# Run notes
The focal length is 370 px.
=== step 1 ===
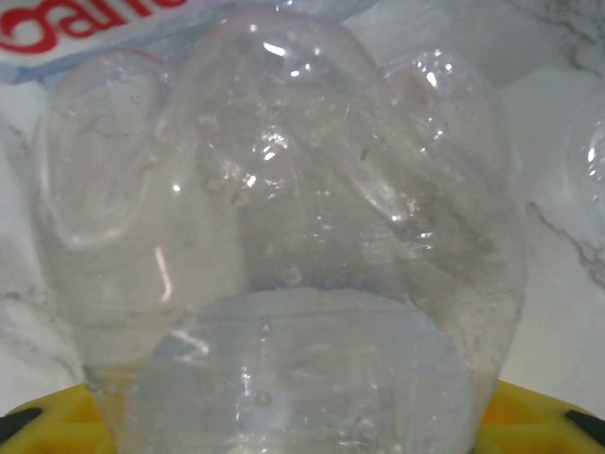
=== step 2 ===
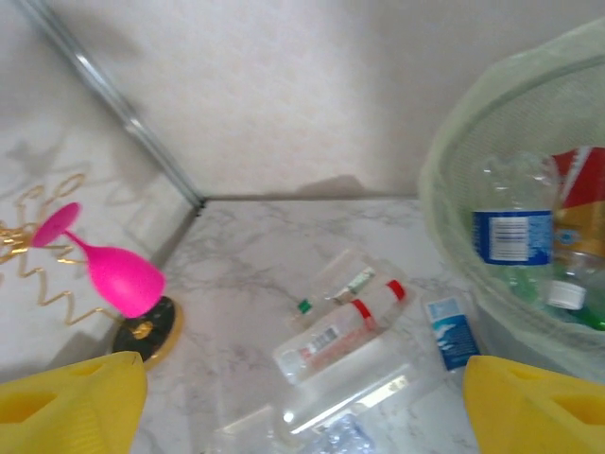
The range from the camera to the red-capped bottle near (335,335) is 49.7 cm.
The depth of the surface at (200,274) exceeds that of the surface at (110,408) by 69.8 cm.
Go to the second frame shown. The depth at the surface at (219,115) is 71.1 cm.
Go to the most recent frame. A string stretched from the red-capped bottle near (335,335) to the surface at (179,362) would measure 31.1 cm.
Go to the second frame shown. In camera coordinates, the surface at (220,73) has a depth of 62.6 cm.
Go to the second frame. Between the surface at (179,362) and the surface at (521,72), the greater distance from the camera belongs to the surface at (179,362).
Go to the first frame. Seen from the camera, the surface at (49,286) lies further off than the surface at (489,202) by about 2.0 cm.
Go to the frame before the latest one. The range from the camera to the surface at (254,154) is 9.1 cm.
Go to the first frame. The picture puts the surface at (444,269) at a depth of 9.0 cm.
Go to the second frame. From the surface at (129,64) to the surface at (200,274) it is 42.8 cm.
